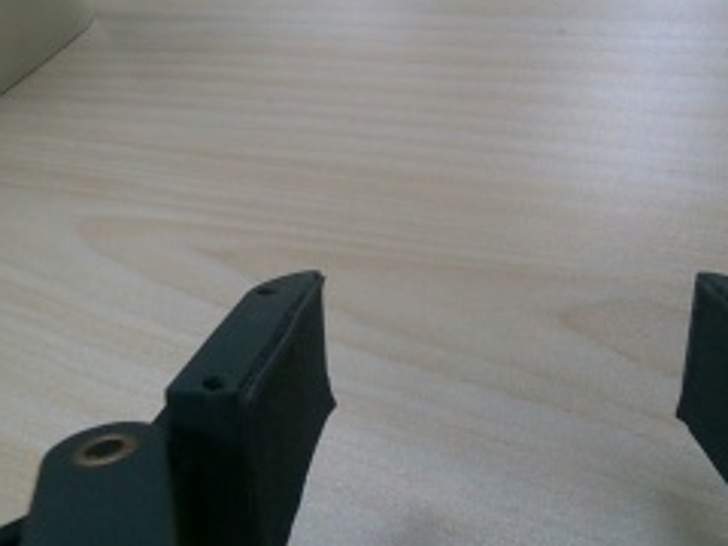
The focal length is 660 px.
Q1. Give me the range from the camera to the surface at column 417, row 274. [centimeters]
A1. 16.2

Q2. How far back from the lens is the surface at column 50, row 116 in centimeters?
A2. 26.2

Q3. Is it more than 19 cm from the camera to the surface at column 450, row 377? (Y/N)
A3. N

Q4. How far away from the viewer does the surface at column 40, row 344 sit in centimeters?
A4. 17.8

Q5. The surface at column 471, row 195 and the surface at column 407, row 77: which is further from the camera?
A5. surface at column 407, row 77

